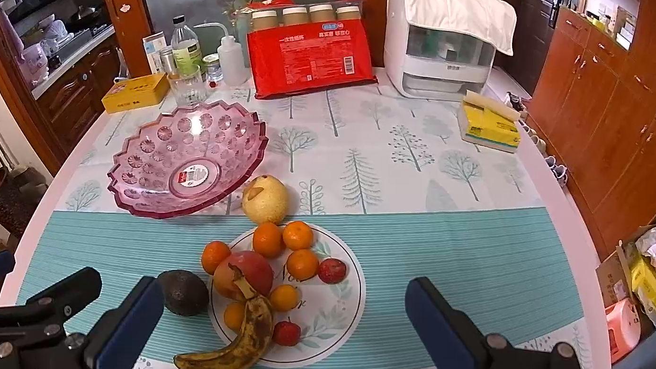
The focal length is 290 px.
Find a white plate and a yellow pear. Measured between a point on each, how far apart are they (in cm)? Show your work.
White plate: at (331, 319), depth ≈ 32.7 cm
Yellow pear: at (265, 199), depth ≈ 38.4 cm
Gap across the image ≈ 16.7 cm
Depth gap = 38.4 - 32.7 = 5.7 cm
Total distance = √(gap across the image² + depth gap²) = √(16.7² + 5.7²) = 17.6 cm
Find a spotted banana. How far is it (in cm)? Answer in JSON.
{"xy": [237, 347], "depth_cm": 28.0}
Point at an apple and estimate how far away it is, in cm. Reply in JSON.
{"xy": [249, 274], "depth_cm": 31.0}
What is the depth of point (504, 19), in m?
0.41
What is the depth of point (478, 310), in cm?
30.4
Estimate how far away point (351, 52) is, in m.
0.60
